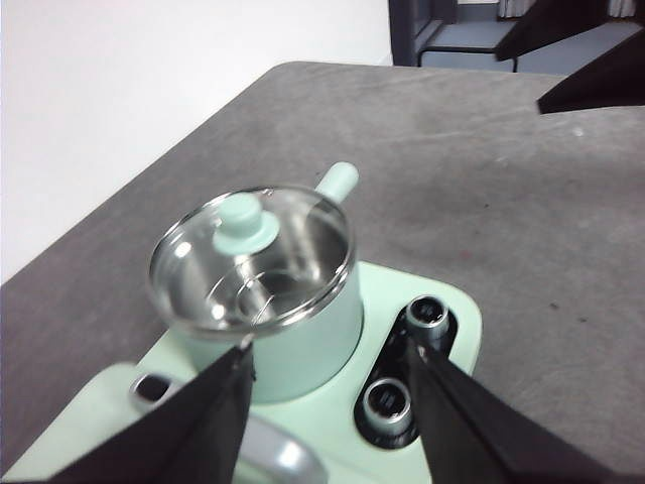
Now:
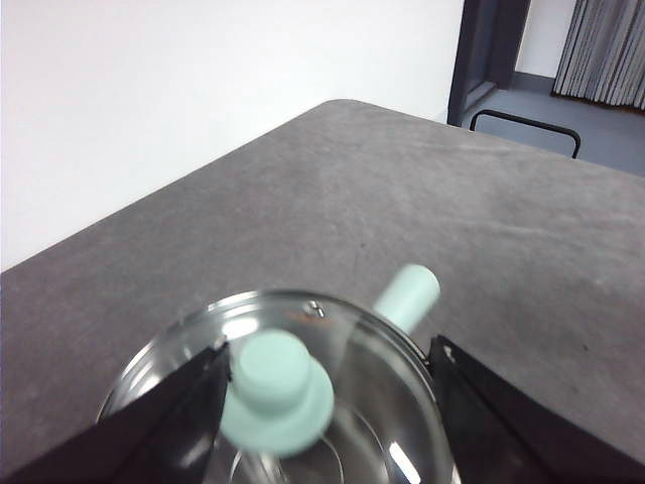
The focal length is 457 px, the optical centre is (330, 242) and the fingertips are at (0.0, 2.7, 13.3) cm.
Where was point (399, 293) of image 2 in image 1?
[329, 182]
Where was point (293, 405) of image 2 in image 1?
[254, 229]
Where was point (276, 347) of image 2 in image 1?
[240, 198]
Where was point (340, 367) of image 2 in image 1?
[290, 225]
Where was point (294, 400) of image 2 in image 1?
[254, 223]
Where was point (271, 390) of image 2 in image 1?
[239, 217]
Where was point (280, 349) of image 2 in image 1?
[243, 198]
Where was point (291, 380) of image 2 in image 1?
[250, 210]
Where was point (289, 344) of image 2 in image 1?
[248, 197]
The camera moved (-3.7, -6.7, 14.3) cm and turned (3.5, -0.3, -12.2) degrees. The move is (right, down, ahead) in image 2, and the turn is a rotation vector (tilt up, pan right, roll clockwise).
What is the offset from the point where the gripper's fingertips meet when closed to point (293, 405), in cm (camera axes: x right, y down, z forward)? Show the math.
Match in image 1: (254, 229)
Lens distortion: small
Corrected for the turn = (254, 229) rotated by (-3.5, 0.3, 12.2) degrees = (258, 241)
Shift in y = 241 - 405 = -164 px
Pixels from centre = 241 - 242 = -1 px
Depth = (focal length * move down - pixels from centre * move ahead) / shift = (457 * (-6.7) - (-1) * 14.3) / (-164) = (-3061.9 - (-14.3)) / (-164) = -3047.6 / (-164) = 18.6 cm
Right of the camera = (x - centre x) * depth / focal length = (293 - 330) * 18.6 / 457 = -1.5 cm
Down from the camera = (y - centre y) * depth / focal length = (405 - 242) * 18.6 / 457 = 6.6 cm
From the fingertips = (right, down, depth) - fingertips = (-1.5, 6.6, 18.6) - (0.0, 2.7, 13.3) = (-1.5, 3.9, 5.3) cm
Would the fingertips close on that exact spot? no
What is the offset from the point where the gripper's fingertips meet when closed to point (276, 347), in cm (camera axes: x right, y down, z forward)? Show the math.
Match in image 1: (240, 198)
Lens distortion: small
Corrected for the turn = (240, 198) rotated by (-3.5, 0.3, 12.2) degrees = (251, 208)
Shift in y = 208 - 347 = -139 px
Pixels from centre = 208 - 242 = -34 px
Depth = (focal length * move down - pixels from centre * move ahead) / shift = (457 * (-6.7) - (-34) * 14.3) / (-139) = (-3061.9 - (-486.2)) / (-139) = -2575.7 / (-139) = 18.5 cm
Right of the camera = (x - centre x) * depth / focal length = (276 - 330) * 18.5 / 457 = -2.2 cm
Down from the camera = (y - centre y) * depth / focal length = (347 - 242) * 18.5 / 457 = 4.3 cm
From the fingertips = (right, down, depth) - fingertips = (-2.2, 4.3, 18.5) - (0.0, 2.7, 13.3) = (-2.2, 1.6, 5.2) cm
Would the fingertips close on that exact spot? no
